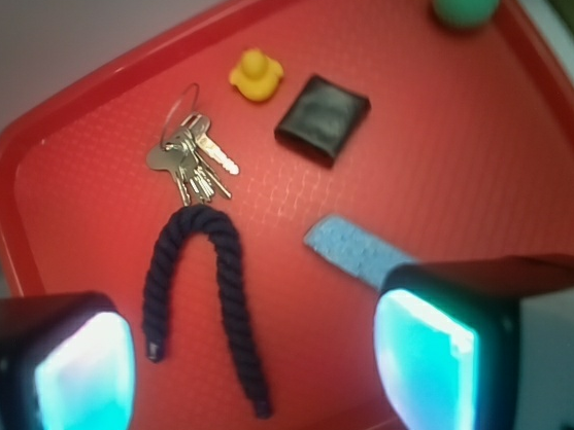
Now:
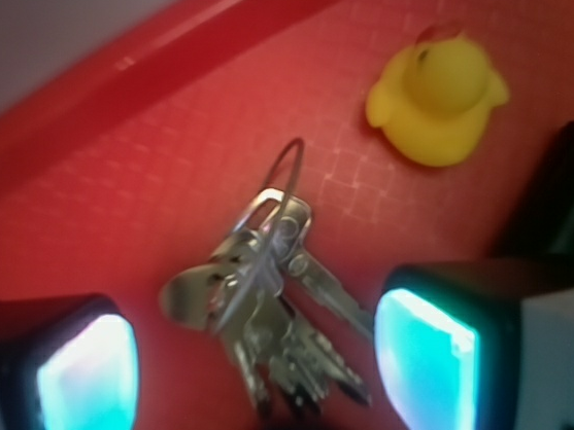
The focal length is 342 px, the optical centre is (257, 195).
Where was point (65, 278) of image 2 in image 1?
[104, 155]
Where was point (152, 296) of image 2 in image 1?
[143, 160]
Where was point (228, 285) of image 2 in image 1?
[175, 148]
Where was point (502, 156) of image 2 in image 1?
[290, 97]
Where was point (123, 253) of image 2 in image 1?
[131, 142]
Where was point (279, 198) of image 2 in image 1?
[199, 115]
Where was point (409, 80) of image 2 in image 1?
[242, 65]
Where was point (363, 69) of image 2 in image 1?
[236, 64]
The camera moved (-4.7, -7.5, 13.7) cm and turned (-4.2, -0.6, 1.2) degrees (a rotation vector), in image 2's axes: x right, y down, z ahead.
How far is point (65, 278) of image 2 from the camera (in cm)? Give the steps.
Same point in image 1: (104, 155)
Lens distortion: too large to triangulate
Estimated depth ≈ 11.4 cm
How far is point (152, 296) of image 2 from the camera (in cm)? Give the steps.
Same point in image 1: (143, 160)
Lens distortion: small
Corrected for the turn = (143, 160) rotated by (4.2, 0.6, -1.2) degrees = (145, 137)
Shift in y = 137 - 296 = -159 px
Pixels from centre = 137 - 195 = -58 px
Depth = (focal length * move down - pixels from centre * move ahead) / shift = (342 * (-7.5) - (-58) * 13.7) / (-159) = (-2565 - (-794.6)) / (-159) = -1770.4 / (-159) = 11.1 cm
